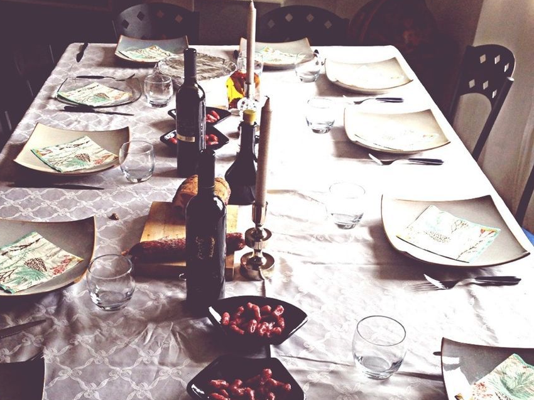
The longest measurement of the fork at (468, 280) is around 18cm.
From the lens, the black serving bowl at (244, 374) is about 164cm away.
